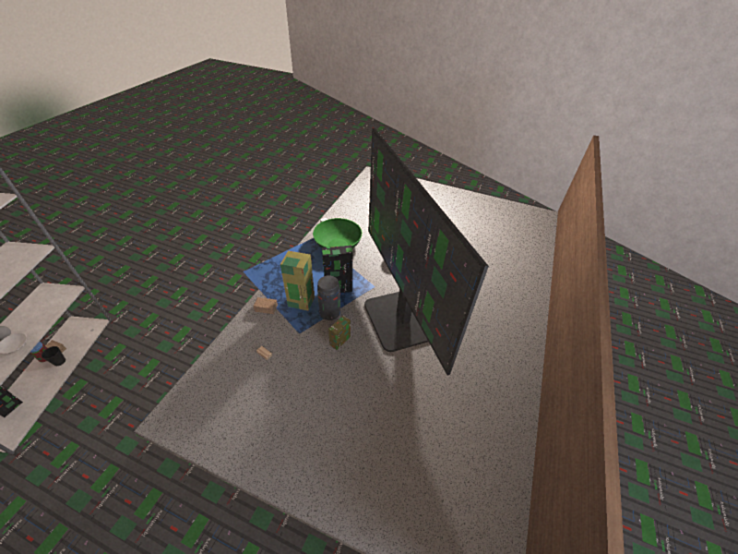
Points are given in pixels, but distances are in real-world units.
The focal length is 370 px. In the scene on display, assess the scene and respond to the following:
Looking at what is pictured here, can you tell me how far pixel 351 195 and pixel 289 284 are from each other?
71.8 cm

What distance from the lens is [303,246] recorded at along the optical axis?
4.770 ft

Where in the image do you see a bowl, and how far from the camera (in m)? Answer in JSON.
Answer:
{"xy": [337, 233], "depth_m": 1.498}

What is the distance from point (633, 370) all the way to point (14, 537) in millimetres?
3040

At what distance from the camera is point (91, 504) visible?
157.2 centimetres

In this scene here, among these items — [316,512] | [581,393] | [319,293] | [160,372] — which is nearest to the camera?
[581,393]

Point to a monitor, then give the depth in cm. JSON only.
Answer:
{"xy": [419, 262], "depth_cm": 92.9}

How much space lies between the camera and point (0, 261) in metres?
1.743

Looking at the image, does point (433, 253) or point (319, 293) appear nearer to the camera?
point (433, 253)

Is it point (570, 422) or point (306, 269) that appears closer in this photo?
point (570, 422)

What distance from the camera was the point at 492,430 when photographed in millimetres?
964

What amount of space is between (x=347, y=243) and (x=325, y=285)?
1.308 ft

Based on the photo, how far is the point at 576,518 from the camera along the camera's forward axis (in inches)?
24.12

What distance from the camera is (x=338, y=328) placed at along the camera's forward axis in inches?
42.35

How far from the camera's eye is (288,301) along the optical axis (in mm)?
1215

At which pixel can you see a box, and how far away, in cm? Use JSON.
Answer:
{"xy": [265, 306], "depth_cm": 119.8}

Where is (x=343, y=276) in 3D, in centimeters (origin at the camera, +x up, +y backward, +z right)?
(0.2, -123.3, -8.4)

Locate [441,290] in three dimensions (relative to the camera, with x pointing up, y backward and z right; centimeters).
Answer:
(-3.0, -84.1, 16.4)

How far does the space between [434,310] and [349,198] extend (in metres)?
0.952

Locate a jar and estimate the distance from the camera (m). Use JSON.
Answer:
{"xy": [328, 297], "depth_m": 1.117}

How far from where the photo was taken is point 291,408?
0.988 meters
